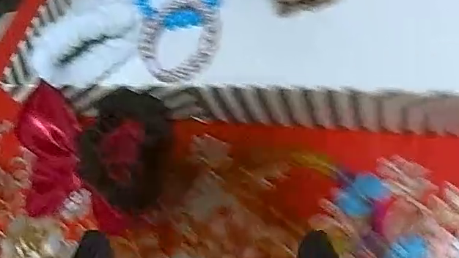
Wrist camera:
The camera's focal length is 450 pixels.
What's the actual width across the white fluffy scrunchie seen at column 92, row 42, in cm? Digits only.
4.9

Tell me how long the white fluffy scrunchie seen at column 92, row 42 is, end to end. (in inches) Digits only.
3.0

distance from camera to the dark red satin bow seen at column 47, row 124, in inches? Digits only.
10.1

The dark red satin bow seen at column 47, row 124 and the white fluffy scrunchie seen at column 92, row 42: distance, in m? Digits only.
0.068

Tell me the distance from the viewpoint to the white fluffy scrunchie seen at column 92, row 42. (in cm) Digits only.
29.1

